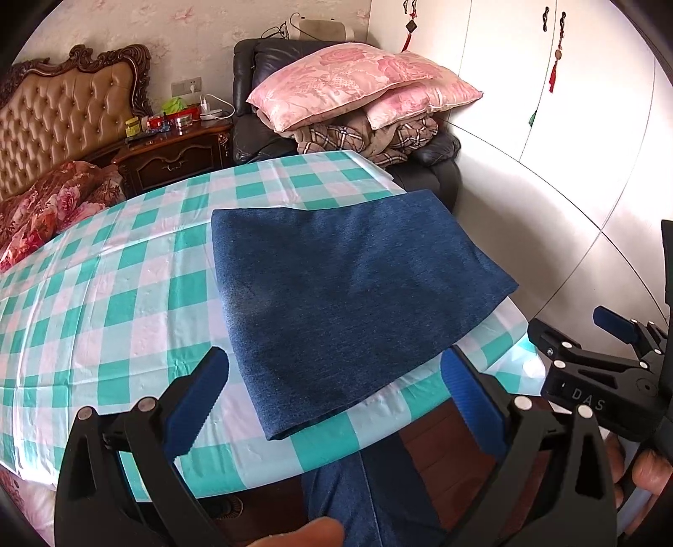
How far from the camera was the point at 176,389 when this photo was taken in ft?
0.240

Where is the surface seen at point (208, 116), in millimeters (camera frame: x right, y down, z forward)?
(-638, -799, 1000)

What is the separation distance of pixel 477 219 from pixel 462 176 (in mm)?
204

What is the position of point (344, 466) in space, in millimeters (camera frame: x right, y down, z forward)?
(10, 212, 233)

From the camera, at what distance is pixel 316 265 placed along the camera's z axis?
30.6 cm

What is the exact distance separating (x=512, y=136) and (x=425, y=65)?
1.447 ft

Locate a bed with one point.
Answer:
(55, 198)

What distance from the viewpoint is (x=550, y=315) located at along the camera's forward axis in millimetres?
750

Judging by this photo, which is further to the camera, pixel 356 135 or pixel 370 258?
pixel 356 135

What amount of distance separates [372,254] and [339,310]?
0.318ft

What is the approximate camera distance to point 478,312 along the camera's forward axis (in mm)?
253

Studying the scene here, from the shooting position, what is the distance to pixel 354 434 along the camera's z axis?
0.678 feet

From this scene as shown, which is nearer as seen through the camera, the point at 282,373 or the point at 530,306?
the point at 282,373

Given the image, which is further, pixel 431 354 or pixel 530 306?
pixel 530 306

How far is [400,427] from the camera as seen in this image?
0.716 ft

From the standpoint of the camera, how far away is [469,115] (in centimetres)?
84.2

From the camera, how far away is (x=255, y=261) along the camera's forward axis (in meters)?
0.290

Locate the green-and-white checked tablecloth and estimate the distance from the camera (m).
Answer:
(126,295), 0.285 m

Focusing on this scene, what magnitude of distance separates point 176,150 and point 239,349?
1101mm
